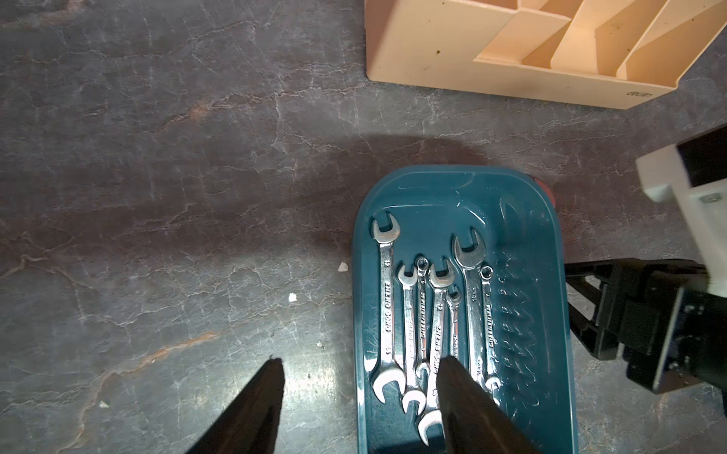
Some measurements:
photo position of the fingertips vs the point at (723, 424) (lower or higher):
higher
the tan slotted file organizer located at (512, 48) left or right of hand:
right
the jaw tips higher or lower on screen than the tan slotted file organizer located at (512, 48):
lower
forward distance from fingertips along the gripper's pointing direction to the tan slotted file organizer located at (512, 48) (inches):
9.1
